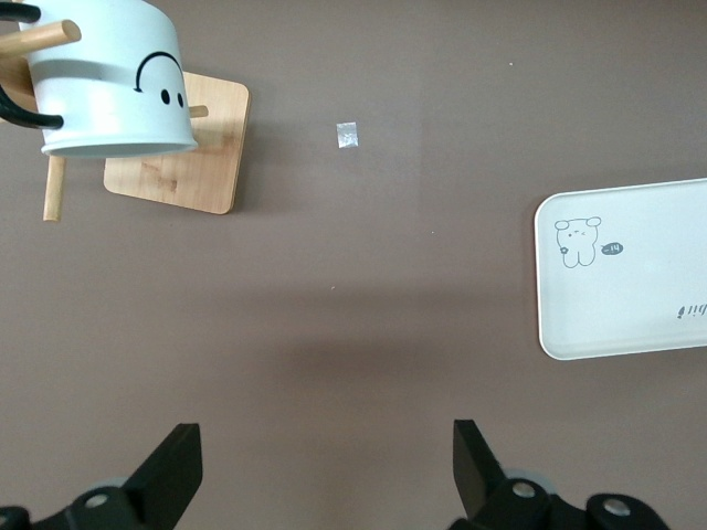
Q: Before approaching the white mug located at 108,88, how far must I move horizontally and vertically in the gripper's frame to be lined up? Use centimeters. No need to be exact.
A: To line the gripper up with the white mug located at 108,88 in its own frame, it should move 13 cm left and 16 cm up.
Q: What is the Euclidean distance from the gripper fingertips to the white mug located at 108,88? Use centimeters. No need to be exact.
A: The separation between the fingertips and the white mug located at 108,88 measures 23 cm.
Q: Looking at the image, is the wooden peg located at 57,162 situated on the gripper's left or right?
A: To center on the wooden peg located at 57,162, the arm must translate left.
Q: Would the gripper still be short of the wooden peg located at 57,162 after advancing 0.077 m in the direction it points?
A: Yes.
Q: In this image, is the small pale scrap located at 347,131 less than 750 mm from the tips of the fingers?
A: Yes.
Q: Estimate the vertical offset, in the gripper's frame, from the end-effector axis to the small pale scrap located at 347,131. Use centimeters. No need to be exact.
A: The TCP, moving up or down in the tool frame to center on the small pale scrap located at 347,131, needs to go 20 cm up.
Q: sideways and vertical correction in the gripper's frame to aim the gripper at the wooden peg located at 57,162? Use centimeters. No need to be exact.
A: The in-plane displacement from the gripper axis to the wooden peg located at 57,162 amounts to 20 cm left and 13 cm up.
